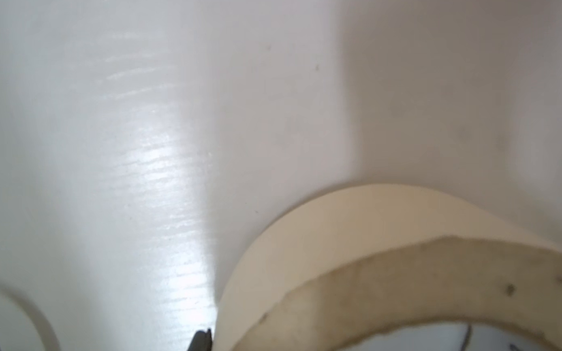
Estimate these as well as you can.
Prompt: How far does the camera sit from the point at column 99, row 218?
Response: I'd estimate 9.4 centimetres.

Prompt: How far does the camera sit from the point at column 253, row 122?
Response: I'd estimate 9.3 centimetres.

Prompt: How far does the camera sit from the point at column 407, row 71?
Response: I'd estimate 9.4 centimetres.

